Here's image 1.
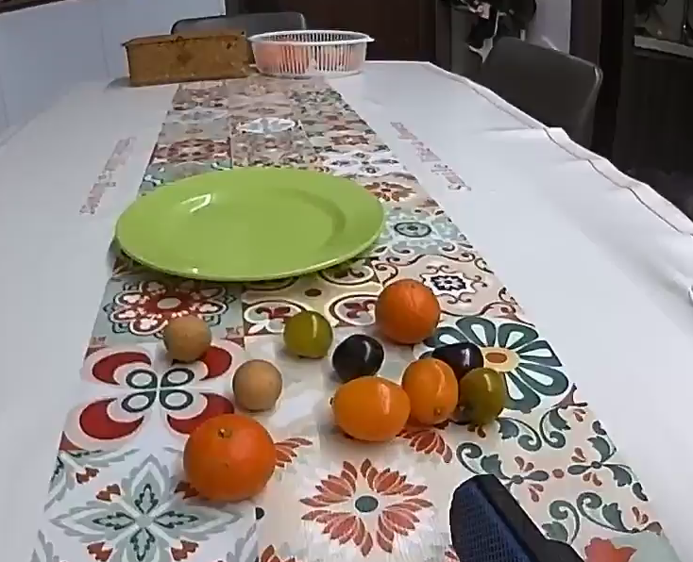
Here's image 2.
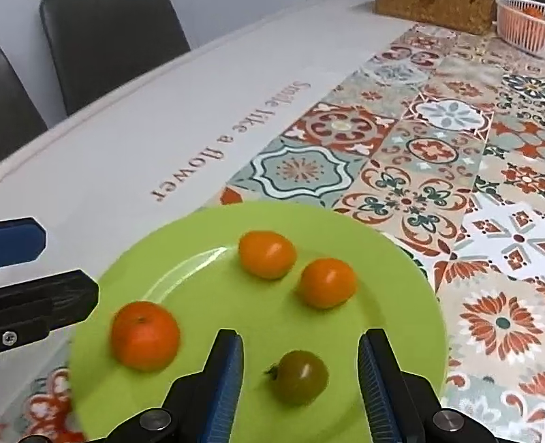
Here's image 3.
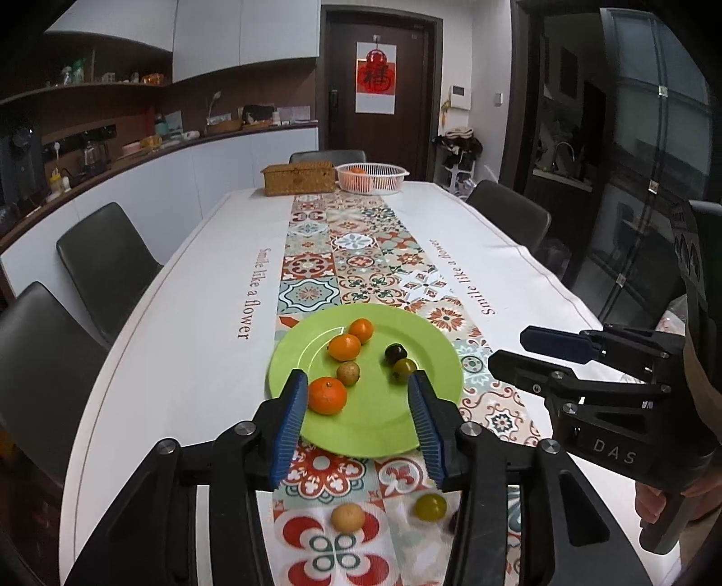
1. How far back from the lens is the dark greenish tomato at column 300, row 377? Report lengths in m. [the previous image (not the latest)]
0.198 m
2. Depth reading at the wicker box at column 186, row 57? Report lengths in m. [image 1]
1.111 m
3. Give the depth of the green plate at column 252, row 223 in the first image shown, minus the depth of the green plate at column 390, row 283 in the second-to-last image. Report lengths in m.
0.237 m
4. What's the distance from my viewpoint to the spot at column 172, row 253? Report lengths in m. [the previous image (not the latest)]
0.285 m
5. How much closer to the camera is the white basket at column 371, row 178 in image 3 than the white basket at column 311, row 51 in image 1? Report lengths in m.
0.262 m
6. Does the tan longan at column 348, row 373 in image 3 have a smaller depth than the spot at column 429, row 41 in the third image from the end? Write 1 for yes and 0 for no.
1
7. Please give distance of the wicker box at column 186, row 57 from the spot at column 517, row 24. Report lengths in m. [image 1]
1.593 m
